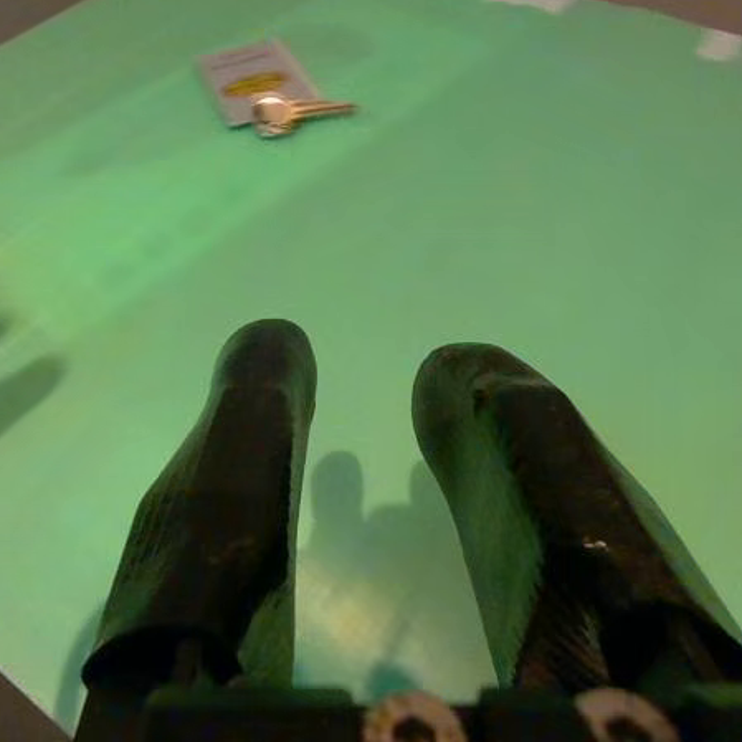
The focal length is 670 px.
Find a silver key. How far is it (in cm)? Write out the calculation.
Location: (278, 114)
Opposite edges: (253, 114), (341, 114)
Apparent span = 341 - 253 = 88 px
True span: about 4.5 cm
Distance from the camera = focal length * true span / apparent span = 670 * 4.5 / 88 = 34.3 cm
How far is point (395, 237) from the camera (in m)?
0.283
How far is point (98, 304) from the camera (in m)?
0.267
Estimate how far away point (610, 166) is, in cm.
30.9
